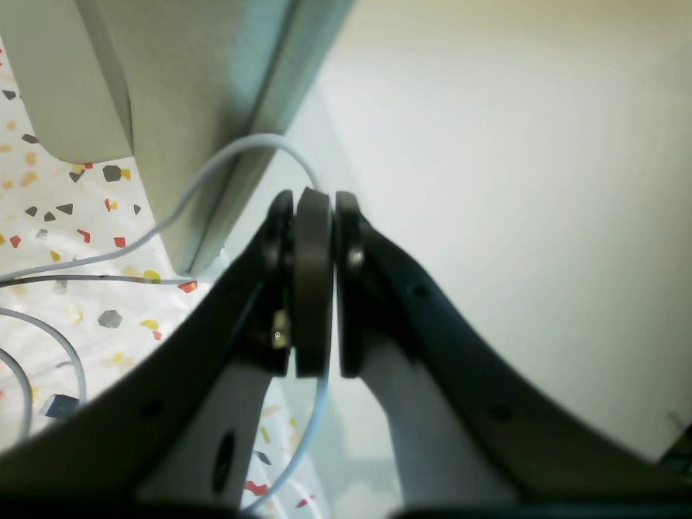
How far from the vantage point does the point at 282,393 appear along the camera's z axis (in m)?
0.328

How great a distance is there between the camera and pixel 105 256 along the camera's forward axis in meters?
0.301

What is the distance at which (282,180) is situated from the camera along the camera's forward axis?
35.7cm

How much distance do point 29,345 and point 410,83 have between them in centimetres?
37.3

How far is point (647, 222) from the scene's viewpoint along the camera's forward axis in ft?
1.483

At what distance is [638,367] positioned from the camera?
1.368ft

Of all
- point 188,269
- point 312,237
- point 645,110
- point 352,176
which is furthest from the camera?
point 645,110

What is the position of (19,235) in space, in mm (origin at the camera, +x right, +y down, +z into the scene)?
(-227, -17, 282)

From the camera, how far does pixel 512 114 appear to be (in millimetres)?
427

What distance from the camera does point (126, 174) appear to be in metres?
0.321

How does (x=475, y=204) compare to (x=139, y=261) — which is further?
(x=475, y=204)

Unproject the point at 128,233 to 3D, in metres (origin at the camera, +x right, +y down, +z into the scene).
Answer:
(-0.164, -0.020, 0.312)

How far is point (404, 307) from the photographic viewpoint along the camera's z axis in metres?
0.077

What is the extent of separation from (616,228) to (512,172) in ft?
0.413

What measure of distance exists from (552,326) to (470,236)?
0.113 m

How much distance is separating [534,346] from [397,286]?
13.90 inches

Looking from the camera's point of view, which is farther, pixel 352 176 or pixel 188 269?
pixel 352 176

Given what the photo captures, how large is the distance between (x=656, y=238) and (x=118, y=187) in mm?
512

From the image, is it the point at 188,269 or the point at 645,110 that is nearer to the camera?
the point at 188,269

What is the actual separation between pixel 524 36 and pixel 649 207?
21.9 cm

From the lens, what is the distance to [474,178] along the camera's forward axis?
1.322 feet

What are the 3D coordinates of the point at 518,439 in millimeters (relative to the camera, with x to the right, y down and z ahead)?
(21, 22, 53)

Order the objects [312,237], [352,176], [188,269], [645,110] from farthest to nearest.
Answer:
[645,110] > [352,176] > [188,269] > [312,237]
